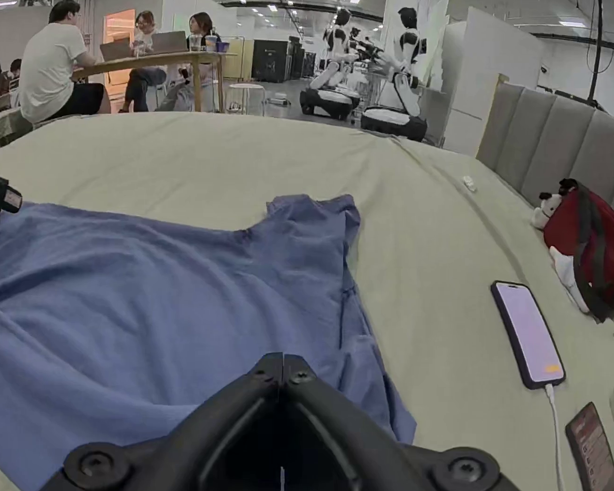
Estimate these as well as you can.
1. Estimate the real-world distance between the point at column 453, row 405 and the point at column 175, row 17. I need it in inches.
316 inches
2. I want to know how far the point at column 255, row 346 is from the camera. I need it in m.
0.20 meters
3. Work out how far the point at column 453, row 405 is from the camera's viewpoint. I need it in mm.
183 millimeters
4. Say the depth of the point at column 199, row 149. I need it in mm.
548 millimeters
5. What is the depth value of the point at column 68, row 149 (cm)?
51 centimeters
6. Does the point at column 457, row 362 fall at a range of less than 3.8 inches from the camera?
no
